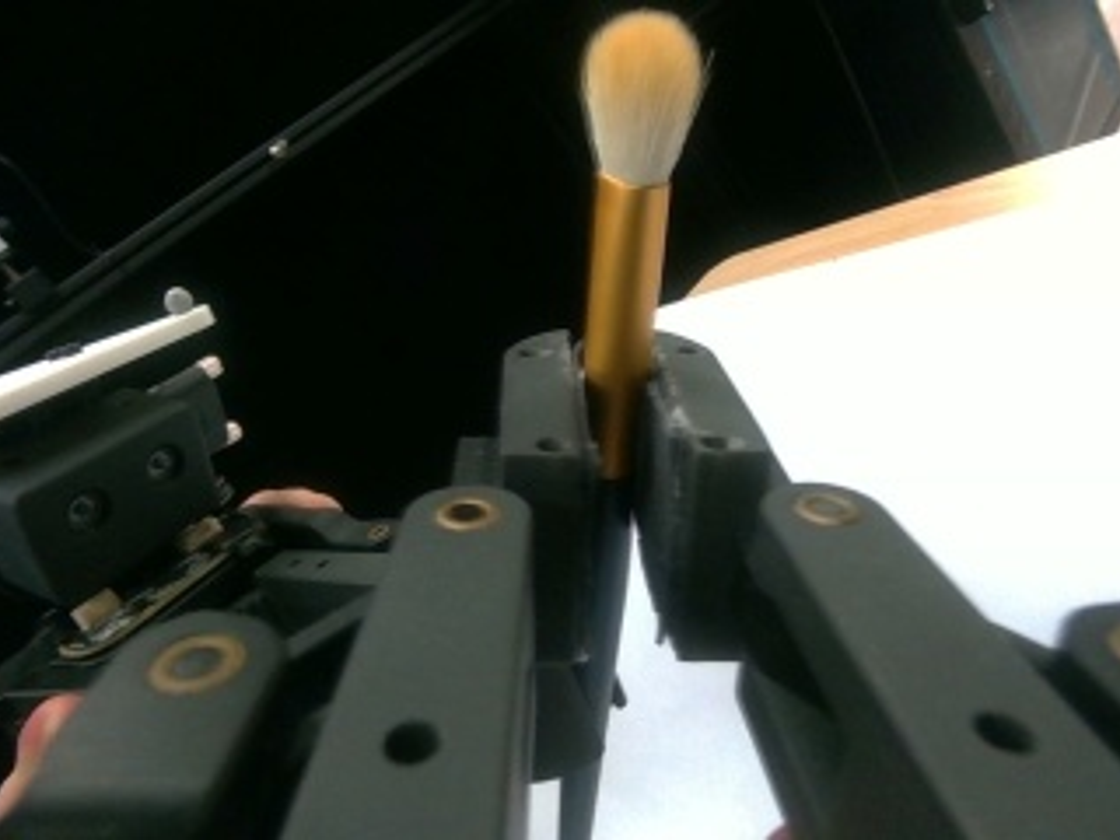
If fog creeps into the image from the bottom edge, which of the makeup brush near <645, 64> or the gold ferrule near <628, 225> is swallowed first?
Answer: the gold ferrule
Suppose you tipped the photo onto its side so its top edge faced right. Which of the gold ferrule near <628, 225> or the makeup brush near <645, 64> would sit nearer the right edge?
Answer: the makeup brush
